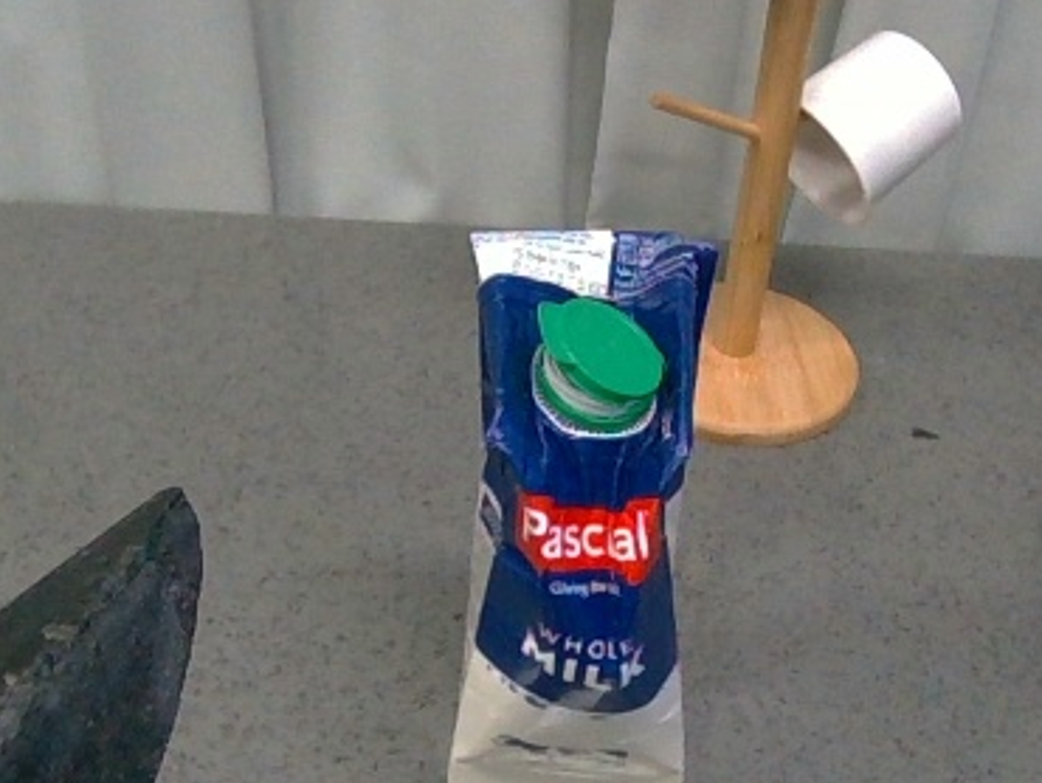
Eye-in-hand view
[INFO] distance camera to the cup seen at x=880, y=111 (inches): 20.1
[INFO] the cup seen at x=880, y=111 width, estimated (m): 0.061
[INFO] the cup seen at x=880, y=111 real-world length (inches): 3.5
